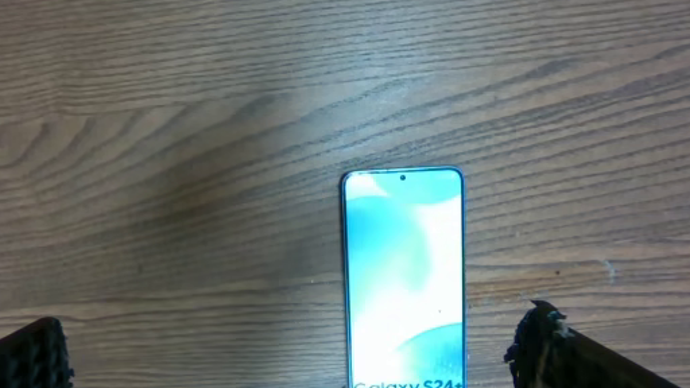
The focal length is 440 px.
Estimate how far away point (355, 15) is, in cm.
26.9
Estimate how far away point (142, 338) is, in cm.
29.6
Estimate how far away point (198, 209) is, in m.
0.286
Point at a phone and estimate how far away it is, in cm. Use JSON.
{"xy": [403, 202], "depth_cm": 27.2}
